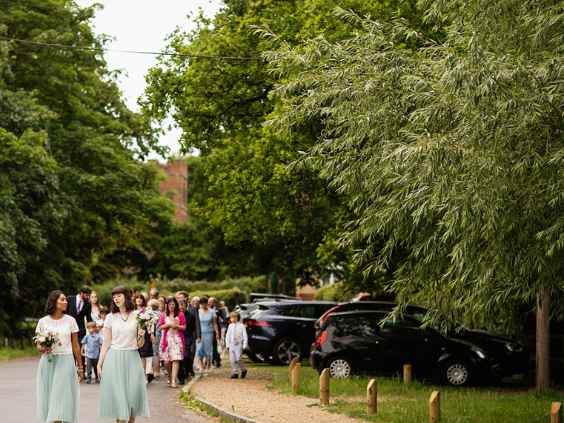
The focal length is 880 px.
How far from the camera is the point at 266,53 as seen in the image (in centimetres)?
1521

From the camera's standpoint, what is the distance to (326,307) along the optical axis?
24533mm

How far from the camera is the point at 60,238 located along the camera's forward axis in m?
37.4

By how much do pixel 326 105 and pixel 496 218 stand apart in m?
5.57

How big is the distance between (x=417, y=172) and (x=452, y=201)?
0.90m

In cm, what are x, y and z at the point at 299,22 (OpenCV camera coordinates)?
(43, -469, 2194)

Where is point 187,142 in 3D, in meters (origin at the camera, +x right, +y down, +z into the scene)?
(-2.62, -1.90, 24.15)

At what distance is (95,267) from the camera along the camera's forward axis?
50206 mm

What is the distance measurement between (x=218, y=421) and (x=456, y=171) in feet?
18.6

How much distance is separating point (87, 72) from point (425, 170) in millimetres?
29448

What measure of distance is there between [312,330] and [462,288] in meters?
14.1

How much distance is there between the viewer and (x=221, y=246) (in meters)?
51.3

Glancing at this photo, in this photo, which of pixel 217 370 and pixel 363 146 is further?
pixel 217 370

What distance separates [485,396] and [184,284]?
141ft

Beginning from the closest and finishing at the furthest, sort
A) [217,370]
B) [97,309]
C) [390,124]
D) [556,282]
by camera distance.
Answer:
[556,282] < [390,124] < [97,309] < [217,370]

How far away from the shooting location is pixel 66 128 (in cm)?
3599

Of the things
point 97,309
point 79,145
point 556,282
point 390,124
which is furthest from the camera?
point 79,145

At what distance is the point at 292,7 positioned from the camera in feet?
76.8

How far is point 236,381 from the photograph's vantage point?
1983 centimetres

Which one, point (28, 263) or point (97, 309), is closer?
point (97, 309)

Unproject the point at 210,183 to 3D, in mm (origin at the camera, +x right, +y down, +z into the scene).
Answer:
(-2312, -905, 28201)

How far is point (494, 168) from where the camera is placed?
9.93m

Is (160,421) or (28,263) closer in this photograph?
(160,421)
